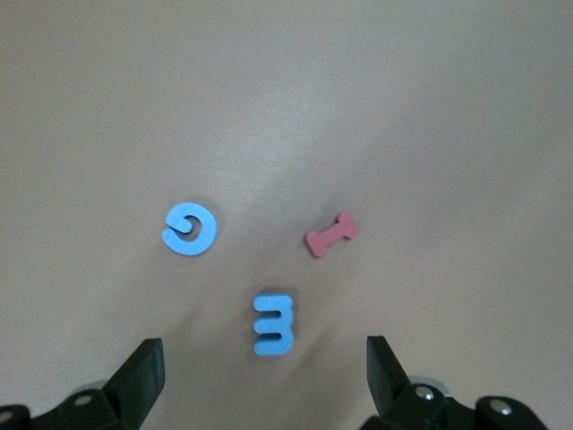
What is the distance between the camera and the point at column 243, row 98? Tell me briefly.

Measured from the camera, the point at column 243, row 98 is 8.6 inches away.

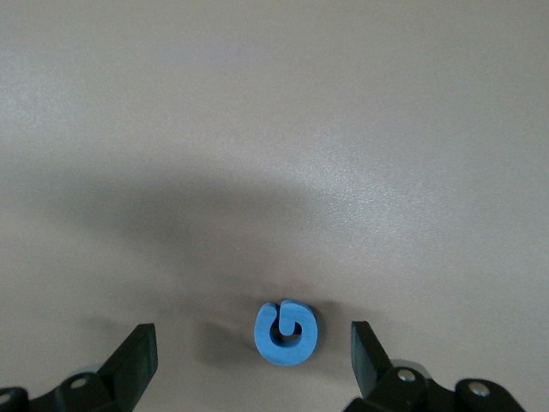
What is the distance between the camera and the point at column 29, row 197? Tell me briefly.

Measured from the camera, the point at column 29, row 197 is 6.5 inches away.

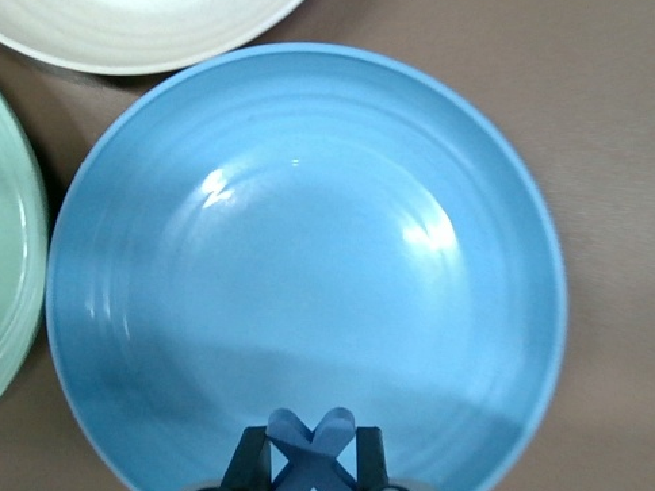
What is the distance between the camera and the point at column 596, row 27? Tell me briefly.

Measured from the camera, the point at column 596, row 27 is 8.1 inches away.

